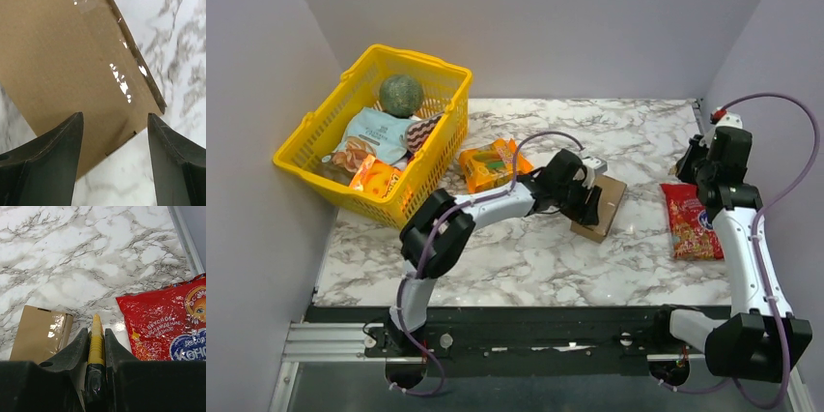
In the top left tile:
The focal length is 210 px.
What is the depth value of the brown box located at 57,39?
A. 9.6 centimetres B. 6.5 centimetres C. 4.4 centimetres D. 14.3 centimetres
D
left/right distance from the fingertips to the brown box located at 57,39
A. left: 3.8 centimetres B. right: 3.8 centimetres
A
